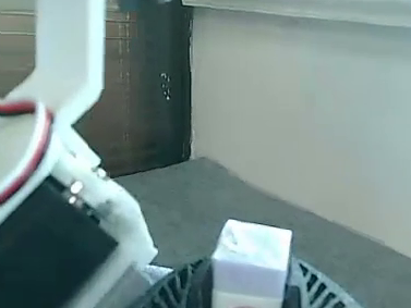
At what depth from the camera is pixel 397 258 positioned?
1.629 feet

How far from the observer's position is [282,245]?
0.121 metres

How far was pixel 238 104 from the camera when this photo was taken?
2.363 ft

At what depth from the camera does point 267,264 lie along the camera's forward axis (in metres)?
0.115

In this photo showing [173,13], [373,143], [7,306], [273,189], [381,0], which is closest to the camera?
[7,306]

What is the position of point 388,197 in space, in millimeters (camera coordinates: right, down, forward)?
(205, 49, 530)

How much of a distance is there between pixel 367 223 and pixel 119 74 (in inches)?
17.27

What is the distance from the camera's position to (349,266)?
485mm

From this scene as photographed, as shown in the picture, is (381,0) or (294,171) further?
(294,171)

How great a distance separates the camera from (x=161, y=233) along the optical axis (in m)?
0.560

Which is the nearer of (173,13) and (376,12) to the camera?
(376,12)

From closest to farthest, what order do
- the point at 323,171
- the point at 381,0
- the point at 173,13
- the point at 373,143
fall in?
the point at 381,0
the point at 373,143
the point at 323,171
the point at 173,13

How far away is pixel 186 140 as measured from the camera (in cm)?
85.1

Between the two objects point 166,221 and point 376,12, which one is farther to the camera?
point 166,221

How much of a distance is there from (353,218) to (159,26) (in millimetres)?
424

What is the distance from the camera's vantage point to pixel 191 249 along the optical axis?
523 millimetres

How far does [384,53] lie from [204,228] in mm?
278

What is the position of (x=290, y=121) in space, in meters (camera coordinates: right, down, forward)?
(0.111, -0.043, 0.638)

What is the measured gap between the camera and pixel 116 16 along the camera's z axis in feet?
2.472

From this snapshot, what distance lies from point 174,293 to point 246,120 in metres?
0.606

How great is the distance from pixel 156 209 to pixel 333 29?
0.302 metres

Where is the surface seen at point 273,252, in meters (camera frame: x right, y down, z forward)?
(0.016, 0.024, 0.119)

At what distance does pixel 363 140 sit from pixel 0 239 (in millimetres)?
466
